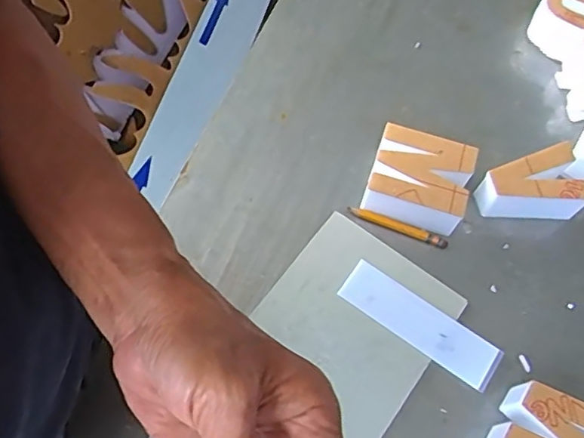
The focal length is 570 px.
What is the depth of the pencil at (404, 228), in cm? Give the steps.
Edges: (348, 208), (448, 245)
Physical size across the view ≈ 9.4 cm
Size in pixels = √((448 − 348)² + (245 − 208)²) = 107 px
Distance = focal length × physical size / size in pixels = 570 × 9.4 / 107 = 50.1 cm
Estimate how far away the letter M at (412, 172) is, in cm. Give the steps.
Edges: (372, 164), (469, 194)
Physical size across the view ≈ 8.9 cm
Size in pixels = √((469 − 372)² + (194 − 164)²) = 102 px
Distance = focal length × physical size / size in pixels = 570 × 8.9 / 102 = 49.7 cm
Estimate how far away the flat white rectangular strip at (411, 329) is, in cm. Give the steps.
Edges: (348, 275), (492, 373)
Physical size across the view ≈ 14.3 cm
Size in pixels = √((492 − 348)² + (373 − 275)²) = 174 px
Distance = focal length × physical size / size in pixels = 570 × 14.3 / 174 = 46.8 cm
